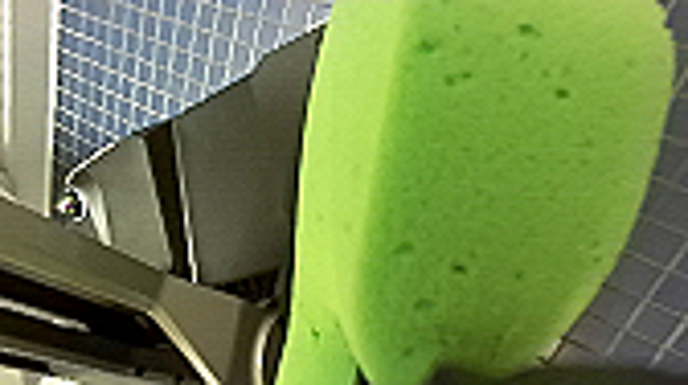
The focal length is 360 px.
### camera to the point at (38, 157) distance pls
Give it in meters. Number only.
1.018

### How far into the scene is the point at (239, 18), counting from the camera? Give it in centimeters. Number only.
70.7

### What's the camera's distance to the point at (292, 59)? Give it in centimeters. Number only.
36.4

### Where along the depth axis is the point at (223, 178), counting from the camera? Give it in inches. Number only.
18.6

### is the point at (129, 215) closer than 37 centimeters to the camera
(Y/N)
N

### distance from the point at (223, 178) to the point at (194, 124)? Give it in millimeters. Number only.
97

